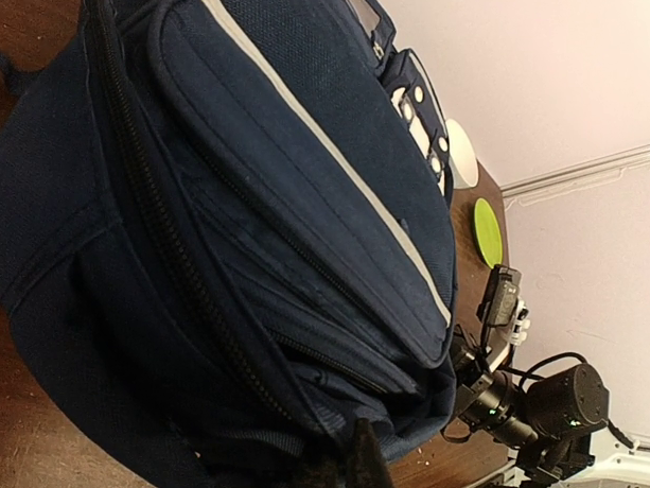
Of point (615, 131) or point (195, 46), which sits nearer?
point (195, 46)

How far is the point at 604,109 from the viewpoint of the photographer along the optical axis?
0.584 m

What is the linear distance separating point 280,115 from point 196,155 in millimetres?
37

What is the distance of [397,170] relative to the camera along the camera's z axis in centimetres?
19.8

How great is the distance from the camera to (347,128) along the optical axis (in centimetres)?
16.9

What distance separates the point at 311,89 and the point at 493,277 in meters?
0.232

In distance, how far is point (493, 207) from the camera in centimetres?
80.9

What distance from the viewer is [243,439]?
8.3cm

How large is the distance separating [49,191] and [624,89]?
0.889 m

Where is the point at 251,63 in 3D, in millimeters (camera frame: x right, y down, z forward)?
(-26, -65, 115)

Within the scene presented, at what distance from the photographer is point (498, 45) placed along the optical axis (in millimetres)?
518

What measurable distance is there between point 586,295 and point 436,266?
74.6cm

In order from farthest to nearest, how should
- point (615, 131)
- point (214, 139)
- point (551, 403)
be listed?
point (615, 131)
point (551, 403)
point (214, 139)

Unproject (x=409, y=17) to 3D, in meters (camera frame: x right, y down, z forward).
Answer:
(0.138, -0.379, 0.503)

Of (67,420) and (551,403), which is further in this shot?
(551,403)

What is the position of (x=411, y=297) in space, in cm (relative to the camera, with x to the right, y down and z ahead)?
(4.2, 2.6, 16.9)

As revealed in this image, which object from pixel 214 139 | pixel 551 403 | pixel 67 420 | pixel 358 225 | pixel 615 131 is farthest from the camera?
pixel 615 131

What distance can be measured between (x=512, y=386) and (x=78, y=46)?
1.278ft

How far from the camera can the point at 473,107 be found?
2.214ft

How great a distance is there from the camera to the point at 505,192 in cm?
92.8

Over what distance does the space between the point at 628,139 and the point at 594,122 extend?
14.1cm

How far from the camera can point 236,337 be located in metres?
0.081

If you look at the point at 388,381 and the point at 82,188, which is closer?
the point at 82,188
